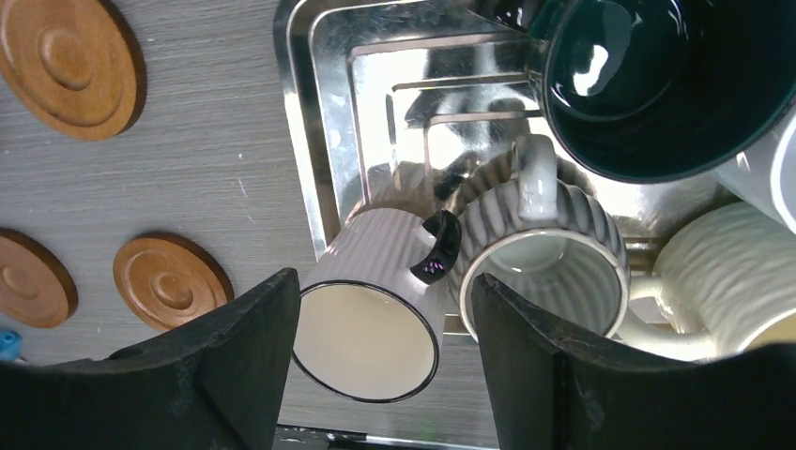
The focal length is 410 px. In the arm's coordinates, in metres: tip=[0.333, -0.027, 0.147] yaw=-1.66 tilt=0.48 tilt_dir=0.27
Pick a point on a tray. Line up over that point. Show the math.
Tray: at (407, 93)
Where the gripper would land: (424, 173)
Error right in the picture ≈ -0.012 m
Error up in the picture ≈ 0.051 m
Picture right, in the arm's axes = (cos(yaw), sin(yaw)) = (cos(-1.66), sin(-1.66)) = (-0.089, -0.996)
Picture up, in the arm's axes = (-sin(yaw), cos(yaw)) = (0.996, -0.089)
Move = error right * picture right + error up * picture up = -0.012 * (-0.089, -0.996) + 0.051 * (0.996, -0.089) = (0.052, 0.007) m
New position = tip + move = (0.333, -0.027) + (0.052, 0.007) = (0.385, -0.020) m
Length of the move = sqrt(0.052^2 + 0.007^2) = 0.052 m
Lined up to begin with (within 0.02 m)? 0.052 >= 0.02, so no
